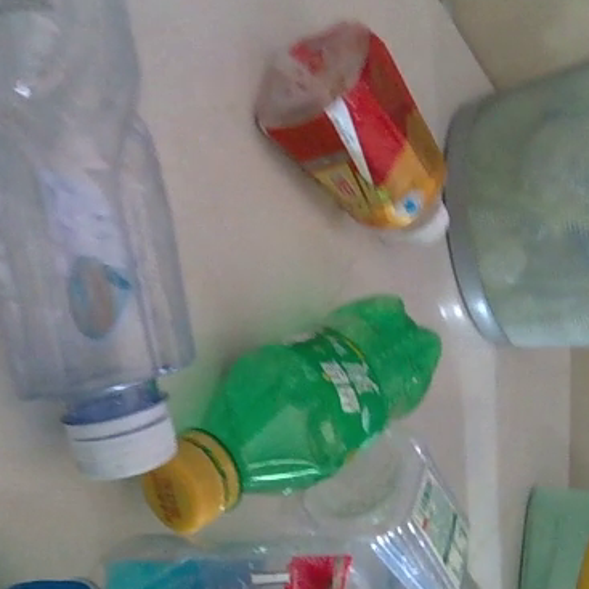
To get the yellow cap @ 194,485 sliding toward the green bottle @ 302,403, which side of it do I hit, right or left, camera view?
Left
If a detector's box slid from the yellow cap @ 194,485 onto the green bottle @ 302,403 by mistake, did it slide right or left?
Right
